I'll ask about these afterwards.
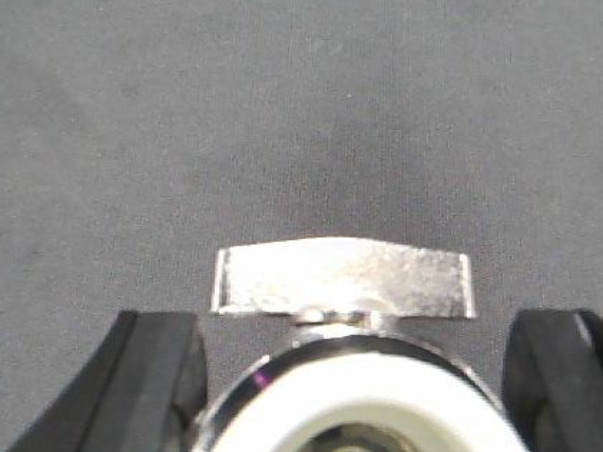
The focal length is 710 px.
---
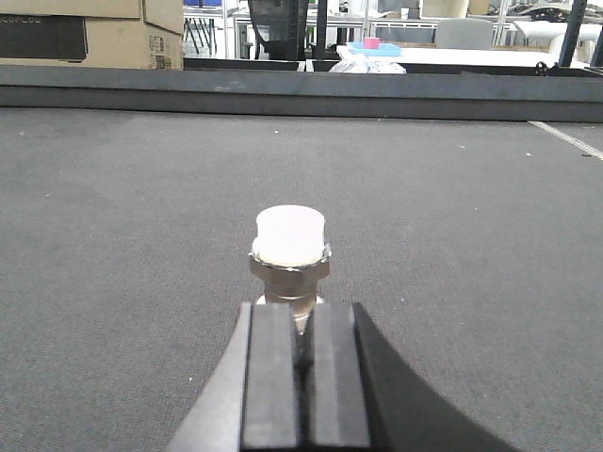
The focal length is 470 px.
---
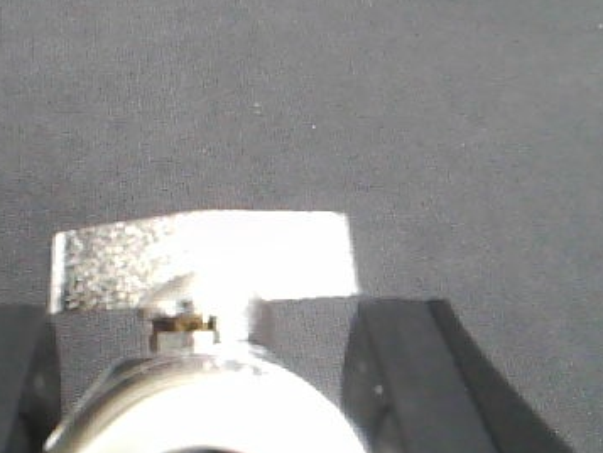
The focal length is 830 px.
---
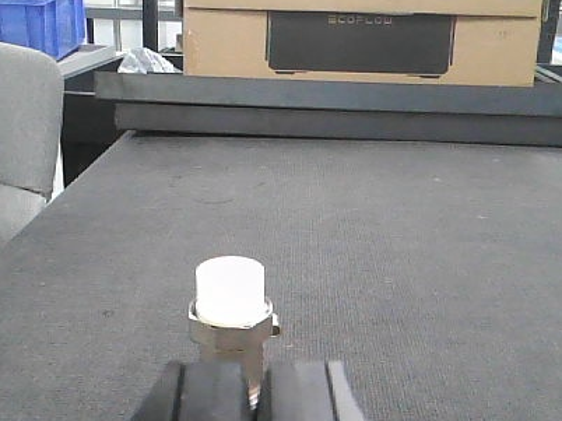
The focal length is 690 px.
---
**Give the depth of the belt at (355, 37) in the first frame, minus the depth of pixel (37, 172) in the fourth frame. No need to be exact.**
-709mm

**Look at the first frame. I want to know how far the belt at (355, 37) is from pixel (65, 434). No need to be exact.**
around 438mm

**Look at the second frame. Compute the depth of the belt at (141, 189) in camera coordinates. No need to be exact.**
around 563mm

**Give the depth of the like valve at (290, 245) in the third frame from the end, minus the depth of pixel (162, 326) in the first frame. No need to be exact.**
123mm

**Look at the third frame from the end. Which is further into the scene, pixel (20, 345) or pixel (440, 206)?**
pixel (440, 206)

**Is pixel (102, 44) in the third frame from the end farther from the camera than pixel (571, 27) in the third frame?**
yes

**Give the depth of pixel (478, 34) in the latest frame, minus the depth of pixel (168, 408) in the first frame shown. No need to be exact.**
838mm

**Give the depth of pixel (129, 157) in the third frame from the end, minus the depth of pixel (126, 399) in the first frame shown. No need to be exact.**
570mm

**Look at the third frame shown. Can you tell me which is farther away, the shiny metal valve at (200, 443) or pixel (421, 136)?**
pixel (421, 136)

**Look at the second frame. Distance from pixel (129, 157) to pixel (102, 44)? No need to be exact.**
around 338mm

